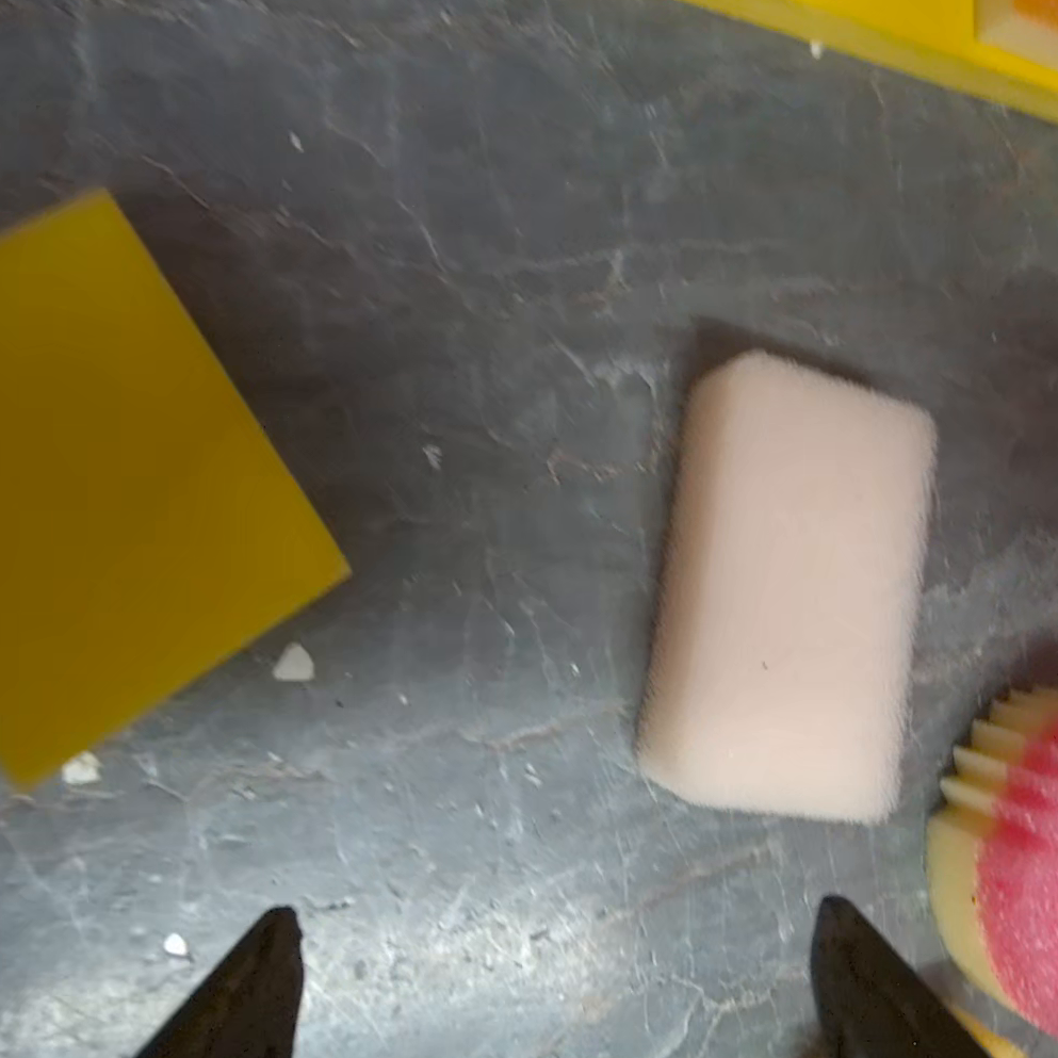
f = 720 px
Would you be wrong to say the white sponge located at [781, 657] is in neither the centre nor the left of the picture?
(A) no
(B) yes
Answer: A
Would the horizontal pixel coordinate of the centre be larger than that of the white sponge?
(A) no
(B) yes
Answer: A
